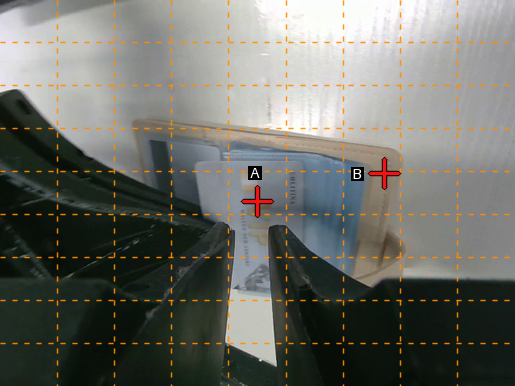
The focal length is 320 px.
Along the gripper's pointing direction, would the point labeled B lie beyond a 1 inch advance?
No.
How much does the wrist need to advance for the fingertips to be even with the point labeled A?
About 0.9 inches.
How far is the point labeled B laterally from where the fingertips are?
2.4 inches right.
